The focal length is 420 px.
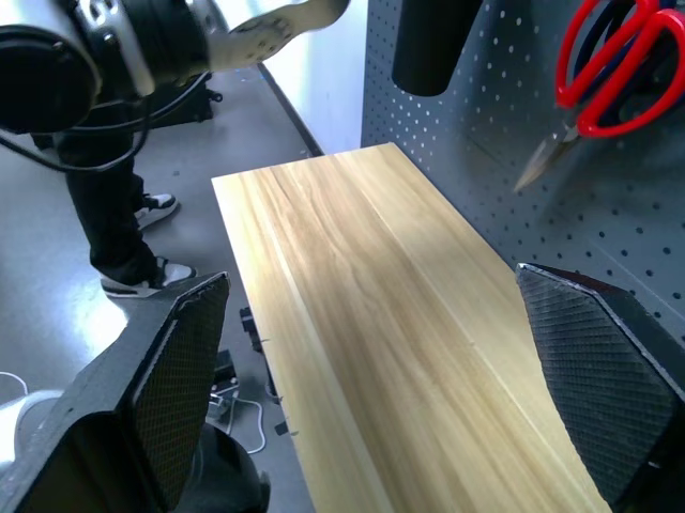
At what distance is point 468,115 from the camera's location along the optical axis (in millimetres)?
518

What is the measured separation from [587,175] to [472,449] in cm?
25.8

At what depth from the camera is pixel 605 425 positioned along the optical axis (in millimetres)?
71

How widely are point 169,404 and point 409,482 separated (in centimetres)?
30.9

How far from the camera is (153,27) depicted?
9.57 inches

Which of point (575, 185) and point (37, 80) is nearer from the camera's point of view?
point (37, 80)

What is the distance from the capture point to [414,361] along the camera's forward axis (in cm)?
40.1

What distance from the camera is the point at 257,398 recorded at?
1.09 m

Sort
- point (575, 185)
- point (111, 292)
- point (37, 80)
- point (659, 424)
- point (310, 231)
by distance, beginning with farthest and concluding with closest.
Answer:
1. point (111, 292)
2. point (310, 231)
3. point (575, 185)
4. point (37, 80)
5. point (659, 424)

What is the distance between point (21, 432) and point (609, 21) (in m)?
0.49

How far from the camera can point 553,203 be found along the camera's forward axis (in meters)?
0.42

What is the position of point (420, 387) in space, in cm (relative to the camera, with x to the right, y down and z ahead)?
(7.7, 12.3, 38.1)

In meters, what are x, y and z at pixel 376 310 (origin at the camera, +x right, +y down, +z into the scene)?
(0.043, 0.061, 0.447)

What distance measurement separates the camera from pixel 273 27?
0.28 m

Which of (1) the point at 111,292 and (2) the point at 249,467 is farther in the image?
(1) the point at 111,292

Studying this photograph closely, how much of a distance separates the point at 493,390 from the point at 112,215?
1.09 m

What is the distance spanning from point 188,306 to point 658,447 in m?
0.08

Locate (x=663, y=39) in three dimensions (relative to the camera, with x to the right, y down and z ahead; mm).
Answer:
(197, -128, 250)

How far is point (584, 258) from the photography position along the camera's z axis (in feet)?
1.34

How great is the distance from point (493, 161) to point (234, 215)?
13.11 inches

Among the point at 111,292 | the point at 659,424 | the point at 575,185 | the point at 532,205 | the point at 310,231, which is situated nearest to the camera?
the point at 659,424

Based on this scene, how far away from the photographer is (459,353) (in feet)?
1.34

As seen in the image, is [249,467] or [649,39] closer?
[649,39]
